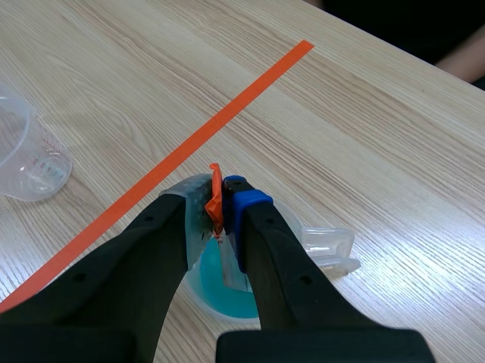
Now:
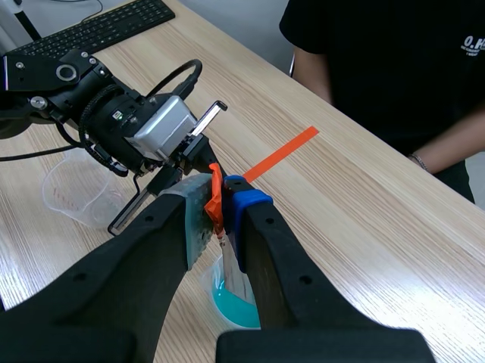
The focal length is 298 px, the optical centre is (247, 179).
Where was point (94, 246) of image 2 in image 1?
[34, 224]
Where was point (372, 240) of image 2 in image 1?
[399, 174]
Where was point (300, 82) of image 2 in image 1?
out of view
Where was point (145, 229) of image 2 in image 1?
on the gripper
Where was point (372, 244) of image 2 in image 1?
[399, 179]
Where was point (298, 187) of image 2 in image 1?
[295, 117]
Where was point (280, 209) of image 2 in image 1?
[272, 147]
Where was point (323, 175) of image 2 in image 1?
[326, 98]
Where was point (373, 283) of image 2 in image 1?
[407, 229]
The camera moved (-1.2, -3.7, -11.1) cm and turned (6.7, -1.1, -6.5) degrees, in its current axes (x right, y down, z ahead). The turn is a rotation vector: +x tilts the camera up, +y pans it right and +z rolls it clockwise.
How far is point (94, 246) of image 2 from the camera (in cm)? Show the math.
In image 1: (34, 224)
Lens distortion: small
Without the rotation = (34, 224) rotated by (-6.7, 1.1, 6.5) degrees = (33, 235)
Disparity in x = 33 - 94 = -61 px
Pixels from centre = 33 - 247 = -214 px
Depth = (focal length × move right - pixels from centre × move ahead) / disparity = (298 × (-1.2) - (-214) × (-11.1)) / (-61) = (-357.6 - 2375.4) / (-61) = -2733 / (-61) = 44.8 cm
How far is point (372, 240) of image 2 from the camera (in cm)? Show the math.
In image 1: (399, 174)
Lens distortion: small
Without the rotation = (399, 174) rotated by (-6.7, 1.1, 6.5) degrees = (405, 227)
Disparity in x = 405 - 372 = 33 px
Pixels from centre = 405 - 247 = 158 px
Depth = (focal length × move right - pixels from centre × move ahead) / disparity = (298 × (-1.2) - 158 × (-11.1)) / 33 = (-357.6 - (-1753.8)) / 33 = 1396.2 / 33 = 42.3 cm
